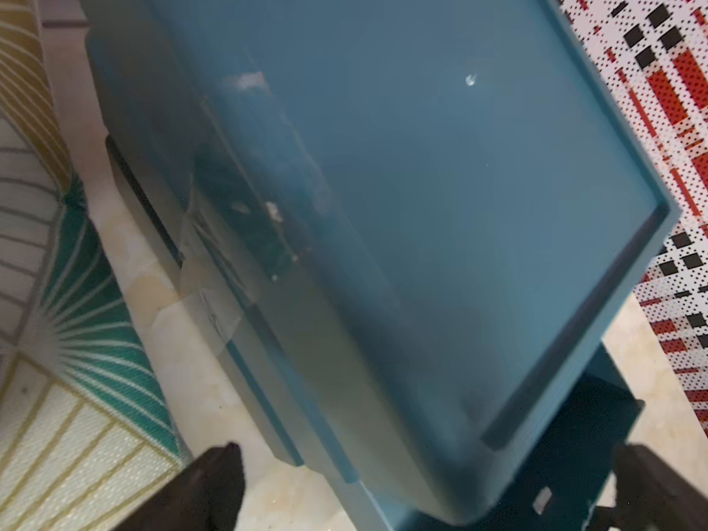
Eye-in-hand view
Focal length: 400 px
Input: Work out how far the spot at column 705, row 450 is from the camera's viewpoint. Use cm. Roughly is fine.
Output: 48 cm
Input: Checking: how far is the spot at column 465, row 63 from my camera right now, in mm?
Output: 149 mm
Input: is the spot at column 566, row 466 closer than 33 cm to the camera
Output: yes
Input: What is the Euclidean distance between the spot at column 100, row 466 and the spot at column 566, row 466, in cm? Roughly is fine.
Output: 25 cm
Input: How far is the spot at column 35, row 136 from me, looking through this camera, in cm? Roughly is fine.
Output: 20 cm
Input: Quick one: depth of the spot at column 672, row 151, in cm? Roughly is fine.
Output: 46 cm
